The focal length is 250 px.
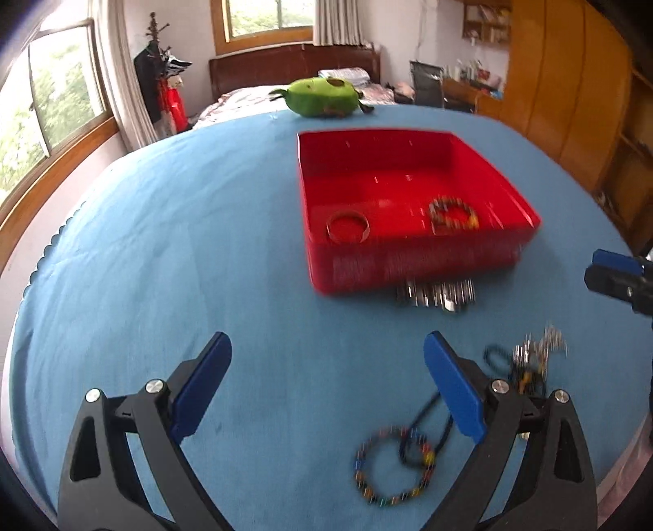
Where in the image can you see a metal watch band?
[437, 294]

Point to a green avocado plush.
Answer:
(325,98)

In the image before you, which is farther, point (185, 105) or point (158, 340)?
point (185, 105)

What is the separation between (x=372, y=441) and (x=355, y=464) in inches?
0.84

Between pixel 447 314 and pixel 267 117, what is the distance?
64.2cm

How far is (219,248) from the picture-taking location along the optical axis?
0.27 meters

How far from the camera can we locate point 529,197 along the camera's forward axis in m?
0.34

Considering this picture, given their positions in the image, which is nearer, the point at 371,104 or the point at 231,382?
the point at 231,382

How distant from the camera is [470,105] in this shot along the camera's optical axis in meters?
1.70

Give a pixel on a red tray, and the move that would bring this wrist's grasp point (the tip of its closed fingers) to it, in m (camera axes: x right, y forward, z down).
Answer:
(416, 270), offset (0.076, 0.072, -0.034)

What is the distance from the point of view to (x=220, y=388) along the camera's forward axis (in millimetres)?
173

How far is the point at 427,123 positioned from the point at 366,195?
1.311 ft

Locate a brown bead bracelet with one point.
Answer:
[453,213]

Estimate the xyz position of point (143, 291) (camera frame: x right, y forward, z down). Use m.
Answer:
(-0.213, 0.233, 0.026)

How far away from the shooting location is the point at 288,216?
0.30 metres

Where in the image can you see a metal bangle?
(347, 227)

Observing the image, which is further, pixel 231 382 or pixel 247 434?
pixel 231 382

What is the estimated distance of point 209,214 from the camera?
311 millimetres

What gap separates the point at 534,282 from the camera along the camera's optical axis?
0.741ft

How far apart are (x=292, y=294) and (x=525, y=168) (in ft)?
1.93

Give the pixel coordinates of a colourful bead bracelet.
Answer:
(392, 466)

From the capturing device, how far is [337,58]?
6.345 ft

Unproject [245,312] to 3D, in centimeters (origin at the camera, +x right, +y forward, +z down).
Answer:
(-7.4, 21.8, 4.0)
